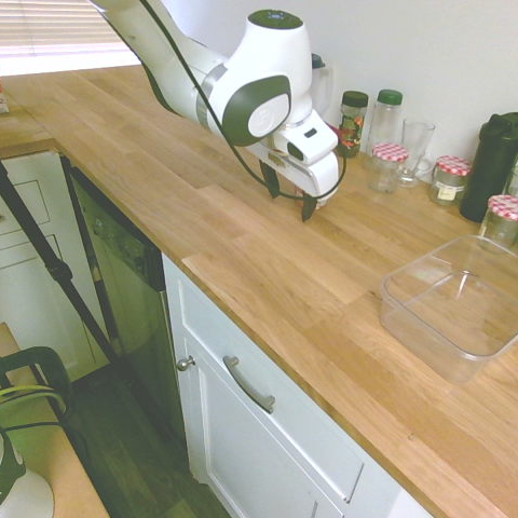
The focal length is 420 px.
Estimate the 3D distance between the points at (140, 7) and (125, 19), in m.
0.022
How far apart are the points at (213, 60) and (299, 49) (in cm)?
10.6
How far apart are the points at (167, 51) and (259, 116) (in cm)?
13.7
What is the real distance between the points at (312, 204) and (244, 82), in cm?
27.6
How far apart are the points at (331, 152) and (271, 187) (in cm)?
18.3
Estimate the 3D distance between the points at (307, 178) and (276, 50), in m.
0.198
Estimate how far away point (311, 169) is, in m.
0.612
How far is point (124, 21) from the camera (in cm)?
44.3
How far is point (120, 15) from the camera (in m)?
0.432
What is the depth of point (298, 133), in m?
0.599
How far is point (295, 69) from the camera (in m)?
0.529
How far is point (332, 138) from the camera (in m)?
0.607
